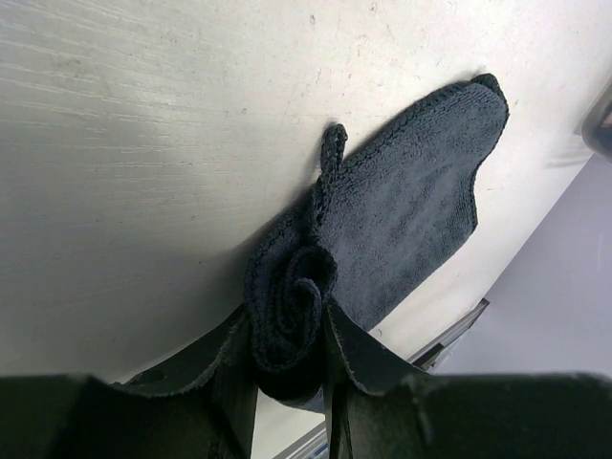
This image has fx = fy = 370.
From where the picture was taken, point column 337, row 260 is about 0.160 metres away.
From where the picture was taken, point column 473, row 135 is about 0.184 metres away.
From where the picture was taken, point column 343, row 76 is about 0.107 metres away.
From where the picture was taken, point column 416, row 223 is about 0.199 metres away.
